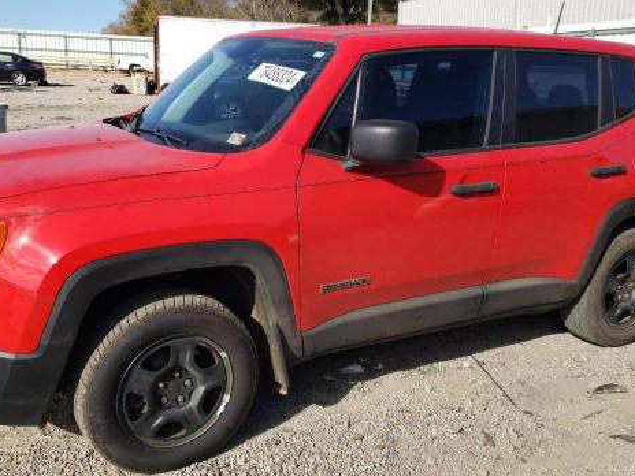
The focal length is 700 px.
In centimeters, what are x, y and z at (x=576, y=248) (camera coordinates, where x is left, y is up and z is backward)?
(-146, -6, -400)

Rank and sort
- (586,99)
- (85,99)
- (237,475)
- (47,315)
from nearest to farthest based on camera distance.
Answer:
(47,315) → (237,475) → (586,99) → (85,99)

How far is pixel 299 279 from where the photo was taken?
10.0 feet

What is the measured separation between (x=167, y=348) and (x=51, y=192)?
0.79 metres

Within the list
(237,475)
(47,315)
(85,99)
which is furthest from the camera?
(85,99)

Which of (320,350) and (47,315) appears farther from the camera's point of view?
(320,350)

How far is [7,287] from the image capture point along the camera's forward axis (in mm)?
2514

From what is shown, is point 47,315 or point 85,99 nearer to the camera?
point 47,315

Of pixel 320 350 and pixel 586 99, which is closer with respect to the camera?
pixel 320 350

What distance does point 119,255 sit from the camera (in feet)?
8.63

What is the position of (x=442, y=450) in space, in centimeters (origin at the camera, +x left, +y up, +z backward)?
(-58, -99, -328)

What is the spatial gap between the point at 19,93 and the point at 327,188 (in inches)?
957

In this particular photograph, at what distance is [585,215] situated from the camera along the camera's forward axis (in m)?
3.95

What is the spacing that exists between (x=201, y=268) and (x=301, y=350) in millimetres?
621

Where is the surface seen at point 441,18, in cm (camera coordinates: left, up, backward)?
(-514, 913, -2928)

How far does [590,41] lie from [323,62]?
1.83 m

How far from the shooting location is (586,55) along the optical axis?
13.3 ft

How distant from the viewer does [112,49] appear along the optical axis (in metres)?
45.7

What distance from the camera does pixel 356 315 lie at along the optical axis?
10.8 feet

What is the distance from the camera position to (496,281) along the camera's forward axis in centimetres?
376

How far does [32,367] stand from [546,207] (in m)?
2.66

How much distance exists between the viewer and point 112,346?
2.72 m

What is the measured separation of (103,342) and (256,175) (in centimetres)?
92
